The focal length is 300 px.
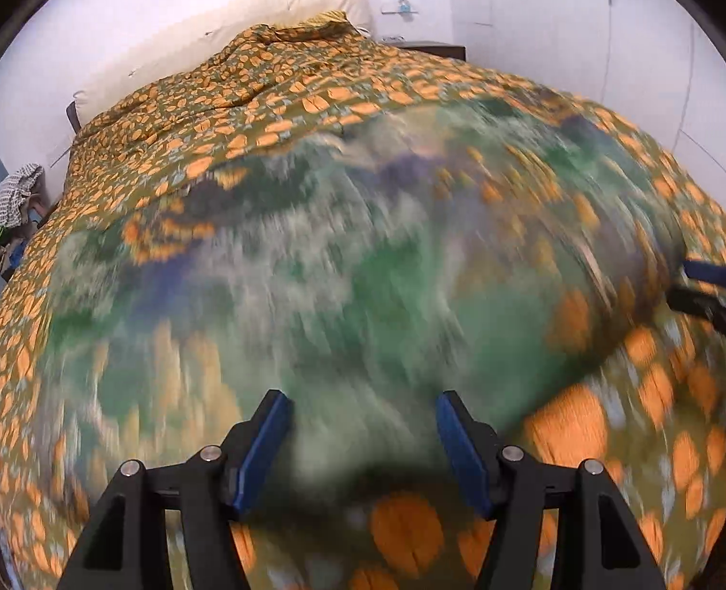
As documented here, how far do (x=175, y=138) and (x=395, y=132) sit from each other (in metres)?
0.736

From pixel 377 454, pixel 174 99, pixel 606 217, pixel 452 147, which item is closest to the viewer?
pixel 377 454

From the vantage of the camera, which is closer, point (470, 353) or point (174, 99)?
point (470, 353)

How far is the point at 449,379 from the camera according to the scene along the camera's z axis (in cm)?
10.7

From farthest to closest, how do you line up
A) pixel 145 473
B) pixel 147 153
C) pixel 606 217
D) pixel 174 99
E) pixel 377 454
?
pixel 174 99 > pixel 147 153 > pixel 606 217 > pixel 377 454 > pixel 145 473

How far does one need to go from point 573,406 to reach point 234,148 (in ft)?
1.605

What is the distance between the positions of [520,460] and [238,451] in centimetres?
7.9

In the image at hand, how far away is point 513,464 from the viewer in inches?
2.42

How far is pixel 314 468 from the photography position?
9.4 cm

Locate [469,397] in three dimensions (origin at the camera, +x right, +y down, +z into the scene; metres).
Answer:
(0.041, 0.039, 0.103)

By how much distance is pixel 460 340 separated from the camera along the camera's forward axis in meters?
0.113

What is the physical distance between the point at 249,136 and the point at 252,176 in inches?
11.60

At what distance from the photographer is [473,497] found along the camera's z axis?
0.061 m

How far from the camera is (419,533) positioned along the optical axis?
0.289ft

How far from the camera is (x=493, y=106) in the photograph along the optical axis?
0.216 m

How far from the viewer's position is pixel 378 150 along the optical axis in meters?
0.177

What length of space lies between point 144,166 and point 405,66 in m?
0.700

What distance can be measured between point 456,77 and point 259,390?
68.9cm

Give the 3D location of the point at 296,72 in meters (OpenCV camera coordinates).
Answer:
(-0.202, -0.695, 0.708)

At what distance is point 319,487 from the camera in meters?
0.092

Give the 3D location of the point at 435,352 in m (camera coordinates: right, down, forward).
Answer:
(0.029, 0.022, 0.112)

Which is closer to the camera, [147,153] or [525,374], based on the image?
[525,374]

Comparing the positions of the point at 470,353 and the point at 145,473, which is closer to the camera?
the point at 145,473
